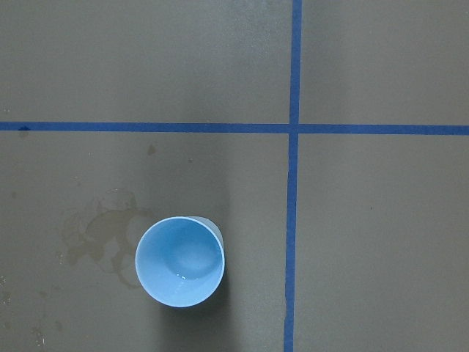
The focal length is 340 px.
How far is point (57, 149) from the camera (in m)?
0.383
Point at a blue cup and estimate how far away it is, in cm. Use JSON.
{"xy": [179, 257], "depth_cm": 36.3}
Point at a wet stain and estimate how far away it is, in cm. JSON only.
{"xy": [97, 230], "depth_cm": 38.0}
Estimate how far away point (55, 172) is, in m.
0.383
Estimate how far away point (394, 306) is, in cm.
35.7
